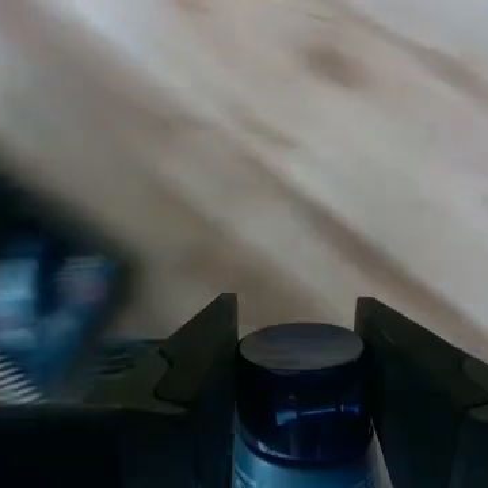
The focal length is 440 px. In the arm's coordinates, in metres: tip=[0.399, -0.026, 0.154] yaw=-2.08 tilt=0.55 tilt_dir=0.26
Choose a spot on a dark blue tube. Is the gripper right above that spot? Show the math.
Dark blue tube: pixel (296, 405)
Spot straight below the gripper: (299, 324)
Error right in the picture ≈ 0.008 m
Error up in the picture ≈ -0.010 m
Picture right, in the arm's axes = (cos(yaw), sin(yaw)) = (cos(-2.08), sin(-2.08)) = (-0.487, -0.873)
Picture up, in the arm's axes = (-sin(yaw), cos(yaw)) = (0.873, -0.487)
Move = error right × picture right + error up × picture up = 0.008 × (-0.487, -0.873) + (-0.010) × (0.873, -0.487) = (-0.013, -0.002) m
Target = tip + move = (0.399, -0.026) + (-0.013, -0.002) = (0.386, -0.028) m
Distance to move = √((-0.013)² + (-0.002)²) = 0.013 m
Lined up (within 0.02 m)? 0.013 < 0.02, so yes
